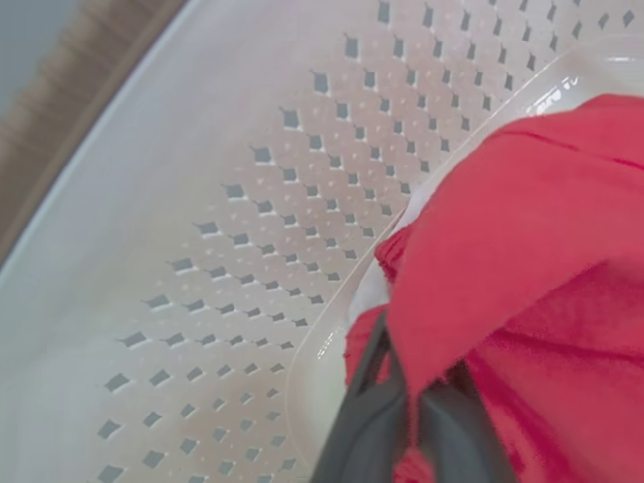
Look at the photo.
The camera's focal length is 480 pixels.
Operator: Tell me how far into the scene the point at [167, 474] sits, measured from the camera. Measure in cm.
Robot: 17.6
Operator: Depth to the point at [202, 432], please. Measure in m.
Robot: 0.196
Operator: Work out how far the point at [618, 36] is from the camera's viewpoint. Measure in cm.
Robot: 19.6
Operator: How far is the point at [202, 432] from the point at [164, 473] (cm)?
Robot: 2.3
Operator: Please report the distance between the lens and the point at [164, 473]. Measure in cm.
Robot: 17.6
